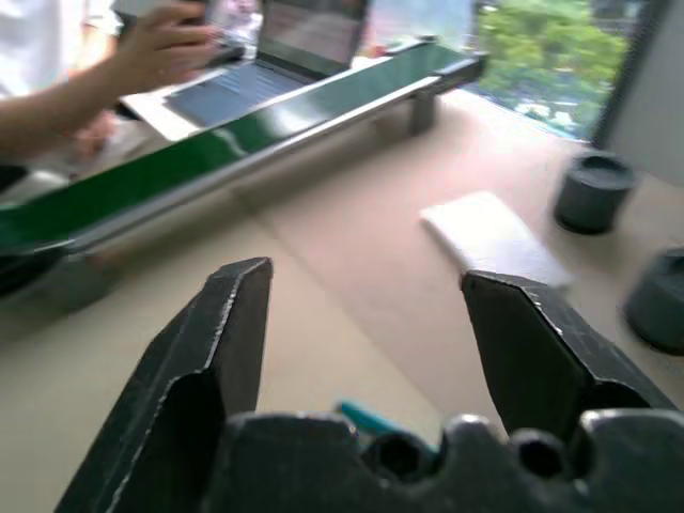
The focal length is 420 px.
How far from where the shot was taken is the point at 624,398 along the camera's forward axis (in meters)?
0.06

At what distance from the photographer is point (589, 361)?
0.06 metres

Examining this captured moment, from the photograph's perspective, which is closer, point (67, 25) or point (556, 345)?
point (556, 345)

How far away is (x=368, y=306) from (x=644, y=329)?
222mm

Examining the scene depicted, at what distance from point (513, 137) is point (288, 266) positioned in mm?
362

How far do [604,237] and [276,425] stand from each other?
47.1cm

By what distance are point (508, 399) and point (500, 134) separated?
56.4 centimetres

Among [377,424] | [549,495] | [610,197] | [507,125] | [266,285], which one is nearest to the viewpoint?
[549,495]

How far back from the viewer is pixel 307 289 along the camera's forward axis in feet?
1.35

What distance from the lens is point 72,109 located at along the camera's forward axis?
1.624ft

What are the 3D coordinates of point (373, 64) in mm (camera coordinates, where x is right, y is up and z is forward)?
(47, 251, 552)

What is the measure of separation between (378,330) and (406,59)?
0.39 m

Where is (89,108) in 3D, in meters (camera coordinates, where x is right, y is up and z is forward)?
(-0.297, 0.176, 0.499)

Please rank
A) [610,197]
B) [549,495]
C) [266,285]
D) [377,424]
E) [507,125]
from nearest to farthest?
[549,495] → [266,285] → [377,424] → [610,197] → [507,125]

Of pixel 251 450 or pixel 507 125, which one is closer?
pixel 251 450

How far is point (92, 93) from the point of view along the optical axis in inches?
19.21

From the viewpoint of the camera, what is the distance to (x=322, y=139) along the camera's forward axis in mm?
484

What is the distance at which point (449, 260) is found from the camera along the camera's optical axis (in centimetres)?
42.5

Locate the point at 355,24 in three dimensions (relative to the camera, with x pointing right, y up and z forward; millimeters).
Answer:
(29, 374, 677)

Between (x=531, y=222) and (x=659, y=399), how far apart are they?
16.94 inches

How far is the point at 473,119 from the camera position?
0.60m

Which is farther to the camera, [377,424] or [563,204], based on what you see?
[563,204]

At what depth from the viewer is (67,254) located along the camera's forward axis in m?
0.35
